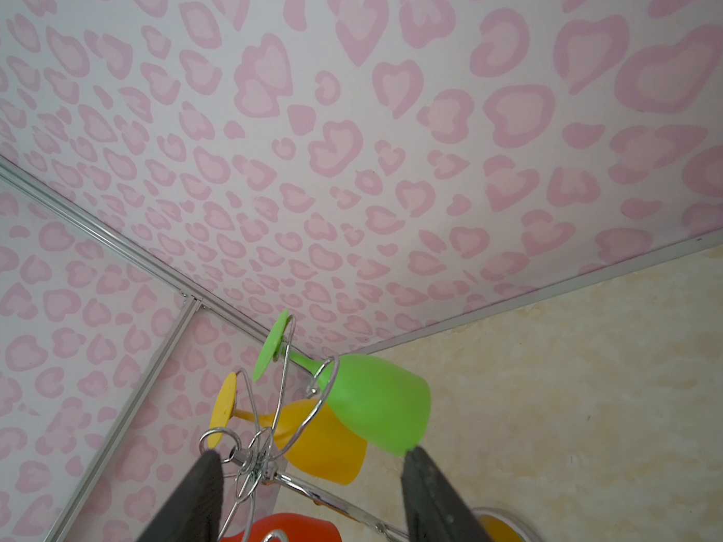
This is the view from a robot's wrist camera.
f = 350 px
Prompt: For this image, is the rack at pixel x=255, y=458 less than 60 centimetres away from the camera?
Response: yes

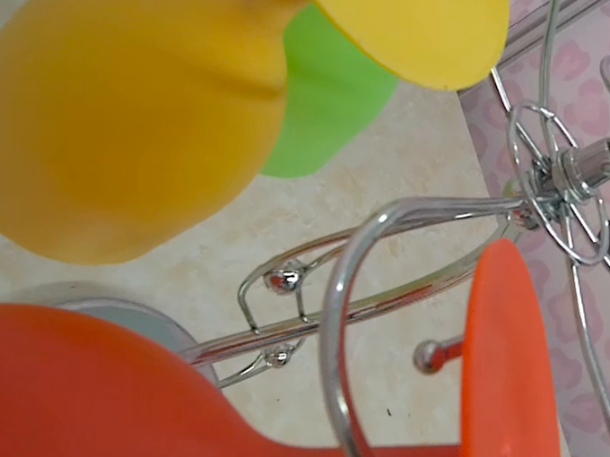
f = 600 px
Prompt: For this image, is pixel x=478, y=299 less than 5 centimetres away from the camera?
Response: no

